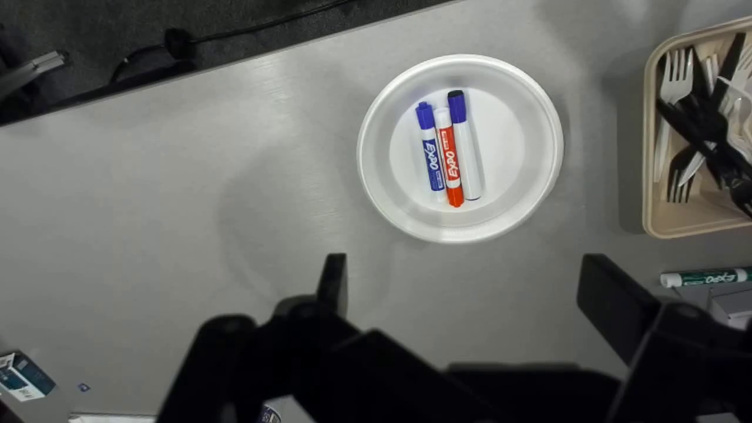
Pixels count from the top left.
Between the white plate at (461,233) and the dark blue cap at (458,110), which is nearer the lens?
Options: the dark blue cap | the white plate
the dark blue cap
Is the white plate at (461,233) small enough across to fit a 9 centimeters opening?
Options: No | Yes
No
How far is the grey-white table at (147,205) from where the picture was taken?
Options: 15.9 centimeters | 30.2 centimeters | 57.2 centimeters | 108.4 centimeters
57.2 centimeters
